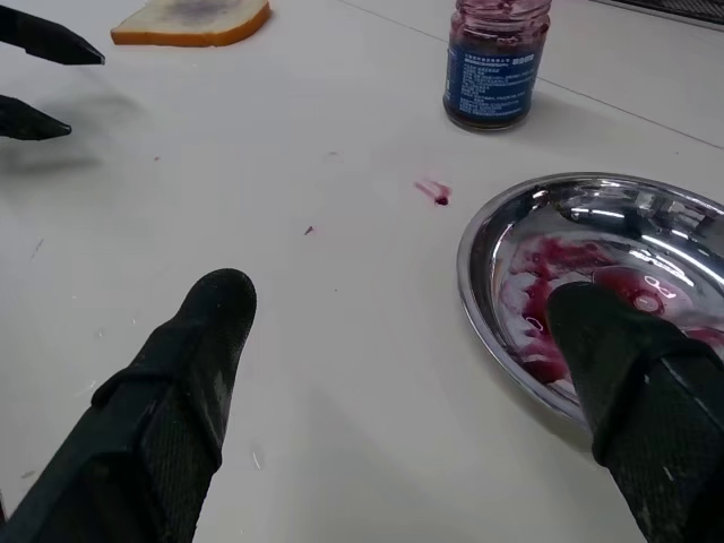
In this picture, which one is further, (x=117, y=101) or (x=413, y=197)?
(x=117, y=101)

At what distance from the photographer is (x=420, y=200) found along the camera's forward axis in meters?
0.254

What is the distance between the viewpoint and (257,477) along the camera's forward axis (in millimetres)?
162

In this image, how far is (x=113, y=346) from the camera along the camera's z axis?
0.204m

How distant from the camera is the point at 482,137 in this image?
0.290 meters

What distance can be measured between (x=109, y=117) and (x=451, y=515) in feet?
1.164

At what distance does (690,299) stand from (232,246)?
219mm

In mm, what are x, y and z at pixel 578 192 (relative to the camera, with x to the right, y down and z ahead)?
(112, -39, 223)

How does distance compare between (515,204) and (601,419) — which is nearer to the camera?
(601,419)

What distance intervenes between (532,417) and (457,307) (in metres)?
0.057

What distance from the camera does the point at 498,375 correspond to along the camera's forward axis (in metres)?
0.182

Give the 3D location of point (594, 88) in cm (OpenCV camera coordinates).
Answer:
(17.4, -13.3, 32.1)

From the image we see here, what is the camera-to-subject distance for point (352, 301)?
0.693 feet

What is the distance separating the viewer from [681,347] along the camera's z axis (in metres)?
0.069

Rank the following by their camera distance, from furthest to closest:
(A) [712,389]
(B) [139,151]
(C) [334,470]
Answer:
(B) [139,151]
(C) [334,470]
(A) [712,389]

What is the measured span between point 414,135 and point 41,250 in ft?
0.774

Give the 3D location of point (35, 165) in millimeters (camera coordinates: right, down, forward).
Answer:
(-222, -73, 305)

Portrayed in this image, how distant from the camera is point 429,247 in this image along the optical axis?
0.755 ft

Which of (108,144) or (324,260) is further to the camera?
(108,144)

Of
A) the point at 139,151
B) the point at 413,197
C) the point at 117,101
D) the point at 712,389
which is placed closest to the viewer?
the point at 712,389

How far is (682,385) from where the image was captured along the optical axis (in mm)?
63

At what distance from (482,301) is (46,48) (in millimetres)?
345

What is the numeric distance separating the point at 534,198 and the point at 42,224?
281 millimetres
